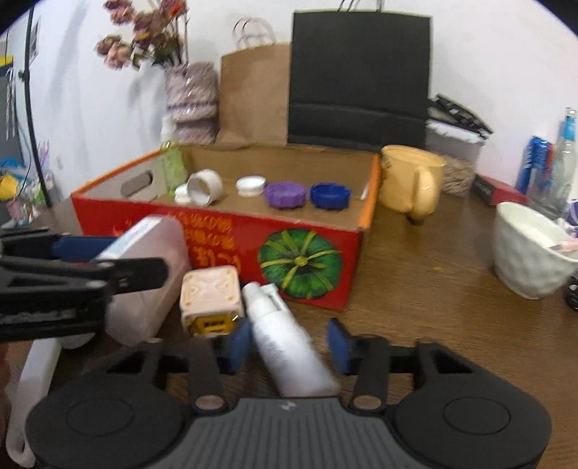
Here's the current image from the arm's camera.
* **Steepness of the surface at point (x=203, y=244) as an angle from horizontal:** 88°
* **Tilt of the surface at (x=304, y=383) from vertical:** 79°
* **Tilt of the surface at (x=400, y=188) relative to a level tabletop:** 90°
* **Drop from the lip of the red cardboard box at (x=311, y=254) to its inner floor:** 6.9 centimeters
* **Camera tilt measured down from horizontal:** 30°
